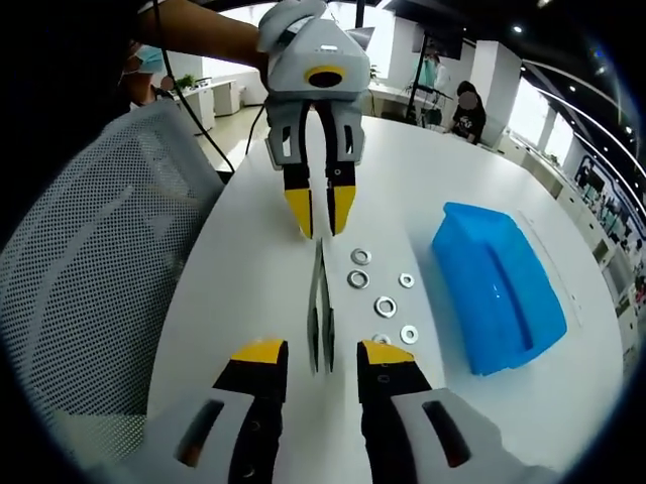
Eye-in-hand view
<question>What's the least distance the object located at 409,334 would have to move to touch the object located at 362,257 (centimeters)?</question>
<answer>6.7 centimetres</answer>
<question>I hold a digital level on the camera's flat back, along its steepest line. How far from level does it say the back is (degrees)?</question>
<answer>43 deg</answer>
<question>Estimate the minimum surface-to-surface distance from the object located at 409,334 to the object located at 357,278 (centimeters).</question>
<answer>4.7 centimetres</answer>
